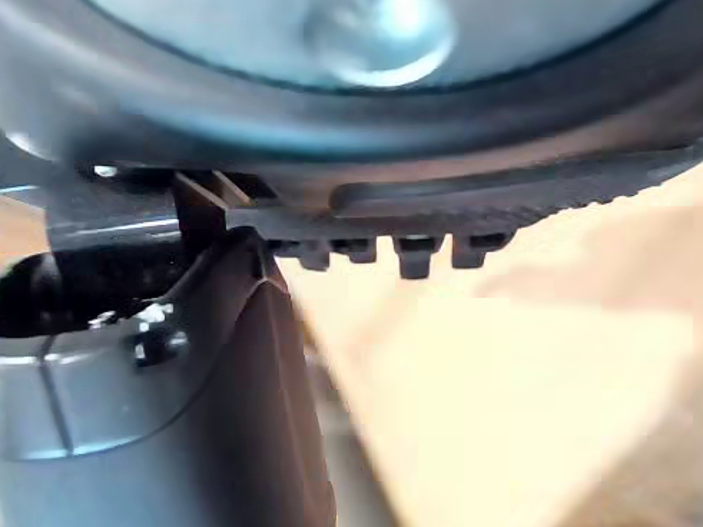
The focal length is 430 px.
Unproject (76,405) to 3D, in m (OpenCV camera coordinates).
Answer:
(-0.030, 0.015, 0.045)

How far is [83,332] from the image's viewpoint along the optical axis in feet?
0.15

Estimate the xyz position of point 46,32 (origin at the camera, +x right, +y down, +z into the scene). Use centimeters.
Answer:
(-3.2, -2.4, 4.5)

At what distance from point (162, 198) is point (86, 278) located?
1.7cm

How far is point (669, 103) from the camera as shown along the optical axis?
0.06m

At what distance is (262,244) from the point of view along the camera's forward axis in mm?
74

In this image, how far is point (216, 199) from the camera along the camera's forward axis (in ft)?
0.23

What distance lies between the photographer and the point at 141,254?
0.195 ft

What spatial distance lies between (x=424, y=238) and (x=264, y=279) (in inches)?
1.62

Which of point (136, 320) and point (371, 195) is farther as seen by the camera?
point (371, 195)

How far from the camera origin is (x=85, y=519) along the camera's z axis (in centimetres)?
4.8

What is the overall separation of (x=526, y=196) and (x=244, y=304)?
4.7 cm

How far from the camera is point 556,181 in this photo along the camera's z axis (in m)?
0.07

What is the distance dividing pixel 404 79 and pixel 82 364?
0.05 meters

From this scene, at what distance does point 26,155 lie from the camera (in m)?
0.06

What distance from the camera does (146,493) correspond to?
0.05 meters

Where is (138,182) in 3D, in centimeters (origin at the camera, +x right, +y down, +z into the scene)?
(-3.0, -1.1, 6.0)
